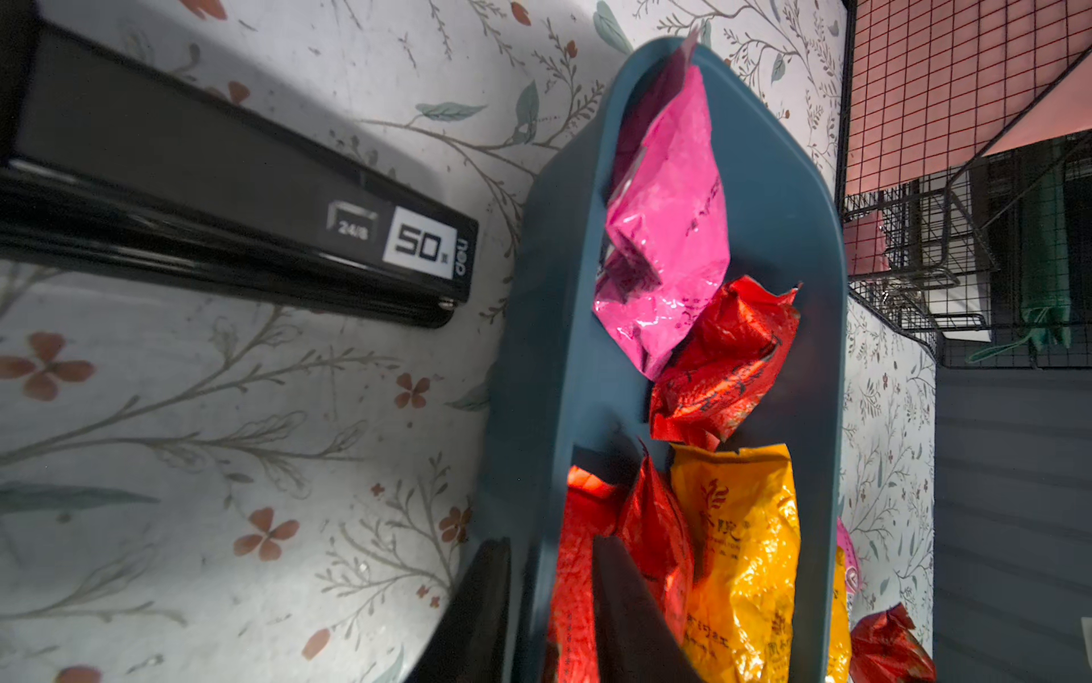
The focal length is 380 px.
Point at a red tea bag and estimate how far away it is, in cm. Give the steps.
Location: (707, 392)
Opposite edges: (676, 441), (772, 294)
Size in pixels = sqrt((772 - 676)^2 + (441 - 294)^2) = 176 px
Real size ≈ 7.9 cm
Depth = focal length * real size / size in pixels = 380 * 7.9 / 176 = 17.1 cm
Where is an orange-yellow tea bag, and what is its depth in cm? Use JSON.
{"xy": [733, 489], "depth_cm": 16.6}
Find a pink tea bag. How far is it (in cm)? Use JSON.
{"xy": [665, 264], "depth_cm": 12.2}
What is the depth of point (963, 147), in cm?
28.2
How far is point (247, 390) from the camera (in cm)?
10.8
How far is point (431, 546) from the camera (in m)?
0.136
